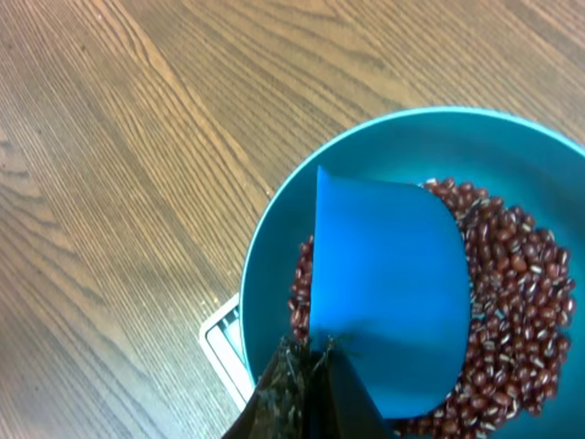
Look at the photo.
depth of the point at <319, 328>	10.2 cm
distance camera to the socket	not in this picture
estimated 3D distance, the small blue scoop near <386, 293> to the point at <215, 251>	20.9 cm
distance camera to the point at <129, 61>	34.5 cm
